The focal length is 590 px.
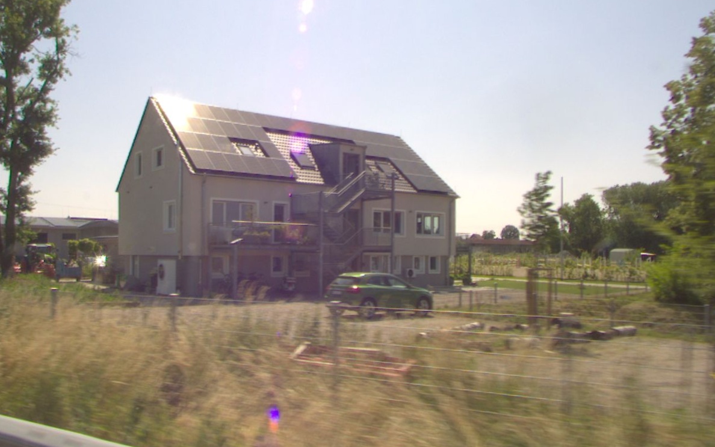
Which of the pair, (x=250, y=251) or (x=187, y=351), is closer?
(x=187, y=351)

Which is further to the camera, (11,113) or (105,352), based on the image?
(11,113)

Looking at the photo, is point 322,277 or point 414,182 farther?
point 414,182

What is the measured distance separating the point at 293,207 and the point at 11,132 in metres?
16.4

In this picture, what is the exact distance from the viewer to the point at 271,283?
31457 mm

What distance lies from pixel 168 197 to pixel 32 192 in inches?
359

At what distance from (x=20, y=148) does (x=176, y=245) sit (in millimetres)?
10887

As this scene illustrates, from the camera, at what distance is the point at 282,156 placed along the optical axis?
3359cm

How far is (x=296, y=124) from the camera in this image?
125 feet

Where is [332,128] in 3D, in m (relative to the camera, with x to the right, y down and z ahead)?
(-1.74, -6.17, 40.28)

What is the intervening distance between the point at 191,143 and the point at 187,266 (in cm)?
613

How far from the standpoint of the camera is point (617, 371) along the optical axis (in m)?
12.3

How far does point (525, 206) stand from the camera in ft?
56.3

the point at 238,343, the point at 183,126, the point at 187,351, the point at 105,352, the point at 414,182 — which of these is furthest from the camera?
the point at 414,182

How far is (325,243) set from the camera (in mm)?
33645

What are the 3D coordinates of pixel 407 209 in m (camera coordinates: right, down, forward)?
(3.07, -0.84, 37.95)

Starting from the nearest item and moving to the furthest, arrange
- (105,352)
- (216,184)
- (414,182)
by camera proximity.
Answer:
(105,352), (216,184), (414,182)

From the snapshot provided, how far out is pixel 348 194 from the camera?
3341 centimetres

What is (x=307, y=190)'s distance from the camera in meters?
32.9

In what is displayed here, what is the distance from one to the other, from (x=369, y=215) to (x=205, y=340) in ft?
91.9

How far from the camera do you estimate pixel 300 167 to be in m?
33.8

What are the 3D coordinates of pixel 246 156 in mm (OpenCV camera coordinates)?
(-6021, -3505, 31633)

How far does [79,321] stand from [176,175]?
22898 millimetres
